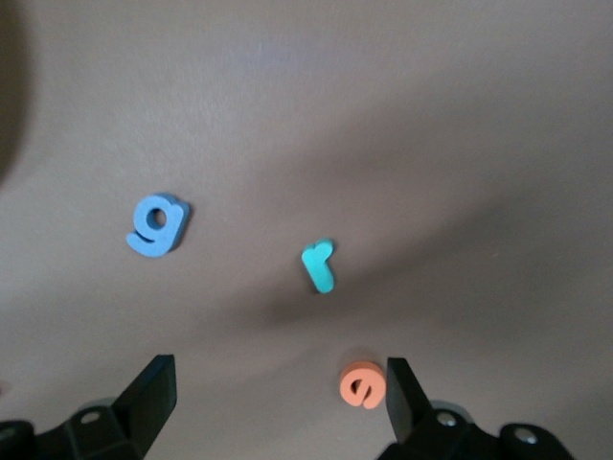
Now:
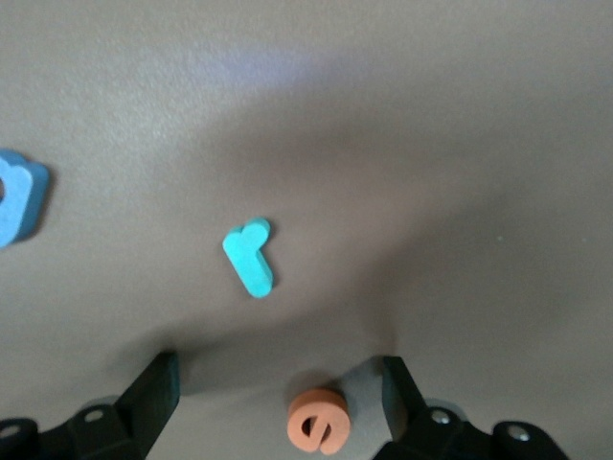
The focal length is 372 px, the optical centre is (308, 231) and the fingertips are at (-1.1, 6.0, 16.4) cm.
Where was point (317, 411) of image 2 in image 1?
[362, 376]
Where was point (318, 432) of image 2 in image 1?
[362, 391]
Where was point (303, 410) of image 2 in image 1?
[352, 374]
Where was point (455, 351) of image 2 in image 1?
[462, 335]
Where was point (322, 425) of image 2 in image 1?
[365, 387]
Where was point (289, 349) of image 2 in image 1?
[344, 329]
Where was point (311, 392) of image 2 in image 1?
[358, 362]
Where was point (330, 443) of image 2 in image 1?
[370, 400]
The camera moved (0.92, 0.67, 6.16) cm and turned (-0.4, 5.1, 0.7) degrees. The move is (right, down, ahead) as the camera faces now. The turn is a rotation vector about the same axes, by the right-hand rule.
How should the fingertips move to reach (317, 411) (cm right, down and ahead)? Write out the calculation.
Same point in image 1: (362, 376)
Lens distortion: small
Without the rotation = (362, 376) rotated by (0.4, -5.1, -0.7) degrees = (330, 371)
Disparity in y = 371 - 411 = -40 px
Pixels from centre = 371 - 231 = 140 px
Depth = (focal length * move down - pixels from centre * move ahead) / disparity = (372 * 0.67 - 140 * 6.16) / (-40) = (249.24 - 862.4) / (-40) = -613.16 / (-40) = 15.3 cm
Right of the camera = (x - centre x) * depth / focal length = (317 - 308) * 15.3 / 372 = 0.4 cm
Down from the camera = (y - centre y) * depth / focal length = (411 - 231) * 15.3 / 372 = 7.4 cm
From the fingertips = (right, down, depth) - fingertips = (0.4, 7.4, 15.3) - (-1.1, 6.0, 16.4) = (1.5, 1.4, -1.1) cm
If I closed now, would that point be between the fingertips? maybe
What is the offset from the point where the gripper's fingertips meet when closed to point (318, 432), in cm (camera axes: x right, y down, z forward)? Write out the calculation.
Same point in image 1: (362, 391)
Lens distortion: small
Without the rotation = (362, 391) rotated by (0.4, -5.1, -0.7) degrees = (330, 386)
Disparity in y = 386 - 432 = -46 px
Pixels from centre = 386 - 231 = 155 px
Depth = (focal length * move down - pixels from centre * move ahead) / disparity = (372 * 0.67 - 155 * 6.16) / (-46) = (249.24 - 954.8) / (-46) = -705.56 / (-46) = 15.3 cm
Right of the camera = (x - centre x) * depth / focal length = (318 - 308) * 15.3 / 372 = 0.4 cm
Down from the camera = (y - centre y) * depth / focal length = (432 - 231) * 15.3 / 372 = 8.3 cm
From the fingertips = (right, down, depth) - fingertips = (0.4, 8.3, 15.3) - (-1.1, 6.0, 16.4) = (1.5, 2.3, -1.1) cm
If I closed now, would that point be between the fingertips? no
